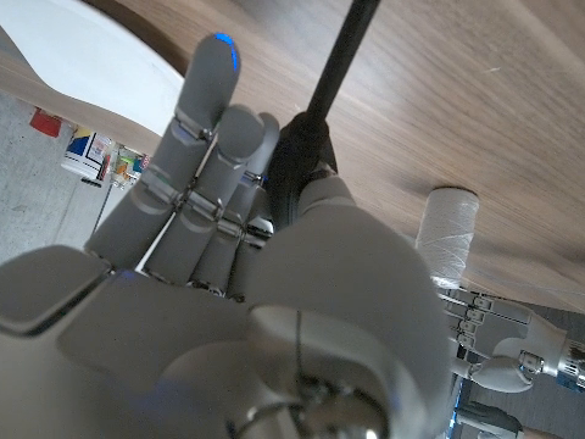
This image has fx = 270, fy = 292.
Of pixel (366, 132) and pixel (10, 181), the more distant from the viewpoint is pixel (10, 181).
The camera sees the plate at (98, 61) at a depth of 0.26 m.
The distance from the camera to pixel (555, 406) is 1.74 m.
